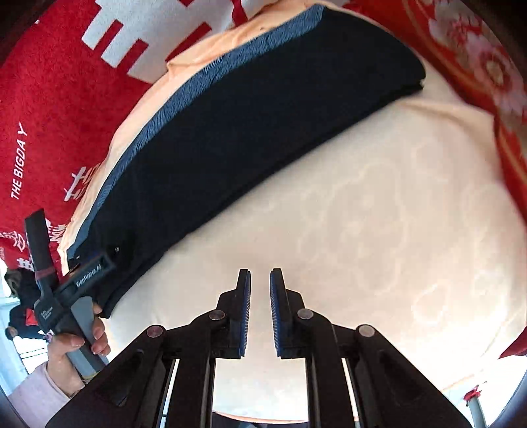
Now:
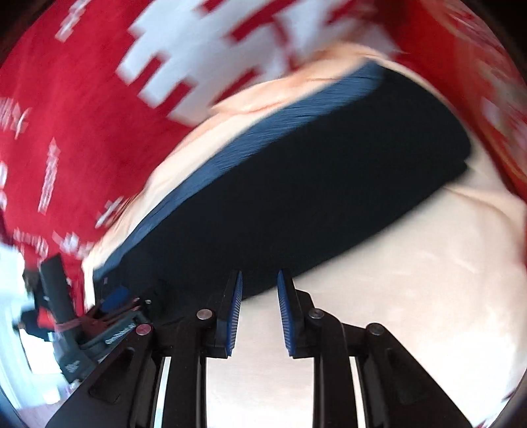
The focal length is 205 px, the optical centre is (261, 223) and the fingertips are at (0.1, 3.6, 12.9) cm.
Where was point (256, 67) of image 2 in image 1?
[205, 23]
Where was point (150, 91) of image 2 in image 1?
[110, 54]
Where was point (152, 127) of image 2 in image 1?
[111, 90]
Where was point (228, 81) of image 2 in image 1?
[180, 38]
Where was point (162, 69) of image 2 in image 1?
[121, 32]
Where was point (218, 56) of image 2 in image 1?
[171, 16]
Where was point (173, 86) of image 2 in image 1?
[130, 47]
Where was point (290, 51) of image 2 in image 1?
[237, 6]
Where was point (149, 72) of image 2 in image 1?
[109, 35]
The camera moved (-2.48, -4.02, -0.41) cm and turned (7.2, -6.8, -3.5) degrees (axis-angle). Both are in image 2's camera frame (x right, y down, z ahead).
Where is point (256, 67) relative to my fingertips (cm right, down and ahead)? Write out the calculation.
Match in image 1: (205, 23)
Lens distortion: too large to triangulate
Depth ~ 18.3 cm
Right of the camera ~ -0.6 cm
Down from the camera ~ -17.8 cm
From the fingertips = (right, down, depth) - fingertips = (-0.6, -17.8, 18.3) - (0.1, 3.6, 12.9) = (-0.7, -21.4, 5.4) cm
Is that point where the fingertips would close? no
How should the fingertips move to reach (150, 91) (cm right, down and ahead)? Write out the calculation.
Match in image 1: (110, 54)
Lens distortion: too large to triangulate
Depth ~ 17.6 cm
Right of the camera ~ -13.1 cm
Down from the camera ~ -15.5 cm
From the fingertips = (right, down, depth) - fingertips = (-13.1, -15.5, 17.6) - (0.1, 3.6, 12.9) = (-13.2, -19.1, 4.7) cm
Is that point where the fingertips would close? no
